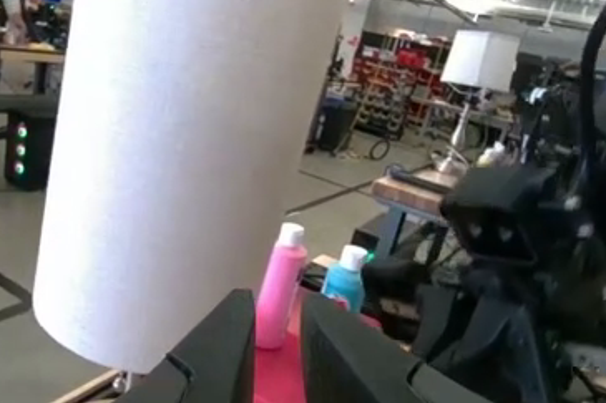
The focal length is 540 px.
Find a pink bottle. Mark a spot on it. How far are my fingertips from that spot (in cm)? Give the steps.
Where the fingertips would meet: pixel (280, 325), depth: about 11.0 cm
Pink bottle: pixel (288, 259), depth: about 66.0 cm
Forward = object depth - fingertip depth = 66.0 - 11.0 = 55.0 cm
Right of the fingertips: about 6.0 cm
Down from the fingertips: about 1.5 cm
Total distance = sqrt(forward^2 + right^2 + down^2) = sqrt(55.0^2 + 6.0^2 + 1.5^2) = 55.3 cm
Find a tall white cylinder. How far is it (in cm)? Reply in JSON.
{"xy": [206, 14], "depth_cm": 25.8}
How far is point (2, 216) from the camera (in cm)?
328.1
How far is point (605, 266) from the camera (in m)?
0.281
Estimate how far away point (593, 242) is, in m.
0.275
